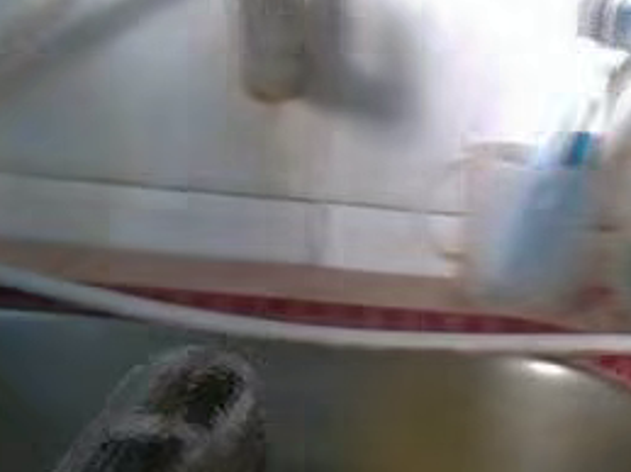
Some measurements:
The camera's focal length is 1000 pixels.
(1) So how far away from us is the point at <617, 188> in this picture? Use centimetres. Roughly is fine. Just the number.
Solution: 46
(2) What is the distance between the camera and the point at <356, 71>? Use centimetres. Roughly is fine. Just the number.
Solution: 54
(3) In this photo, does the point at <371, 356> lie less than 100 cm from the point the shot was taken from?
Solution: Yes
(4) Work out how far the point at <617, 188> is from the point at <400, 37>. Use centimetres. Roughly is fine. Just the number.
Solution: 14
(5) How far off is the point at <400, 37> from whoever took this picture? Use centimetres. Roughly is fine. Just the number.
Solution: 53
(6) Estimate the camera's range to the point at <391, 25>. Use centimetres. Roughly is fine. Just the number.
Solution: 53
